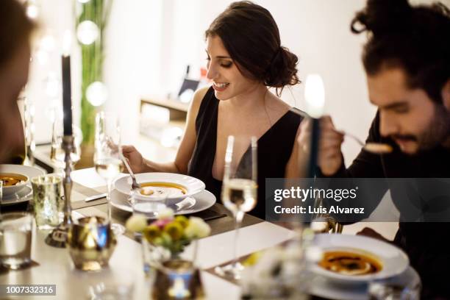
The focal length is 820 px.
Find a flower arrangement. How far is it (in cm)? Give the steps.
Position in the image: (169, 230)
Endpoints: (126, 227), (209, 233)
Size in the image = √((209 − 126)² + (233 − 227)²) = 83 px
Real size ≈ 13.5 cm
Distance = focal length × real size ÷ size in the image = 820 × 13.5 ÷ 83 = 133.4 cm
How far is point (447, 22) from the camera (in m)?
1.619
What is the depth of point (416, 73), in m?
1.573
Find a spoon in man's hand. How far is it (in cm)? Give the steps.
Position in the image: (370, 145)
Endpoints: (336, 131), (391, 151)
Size in the image = √((391 − 336)² + (151 − 131)²) = 59 px
Real size ≈ 13.1 cm
Distance = focal length × real size ÷ size in the image = 820 × 13.1 ÷ 59 = 182.1 cm
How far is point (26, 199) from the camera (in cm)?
170.8
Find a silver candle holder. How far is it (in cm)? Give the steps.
Position in the image: (68, 184)
Endpoints: (59, 247), (70, 135)
Size in the image = √((70 − 59)² + (247 − 135)²) = 113 px
Real size ≈ 21.2 cm
Distance = focal length × real size ÷ size in the image = 820 × 21.2 ÷ 113 = 153.8 cm
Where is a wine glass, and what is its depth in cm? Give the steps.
Position in the image: (238, 190)
Endpoints: (232, 276), (243, 137)
Size in the image = √((243 − 232)² + (276 − 137)²) = 139 px
Real size ≈ 24.9 cm
Distance = focal length × real size ÷ size in the image = 820 × 24.9 ÷ 139 = 146.9 cm
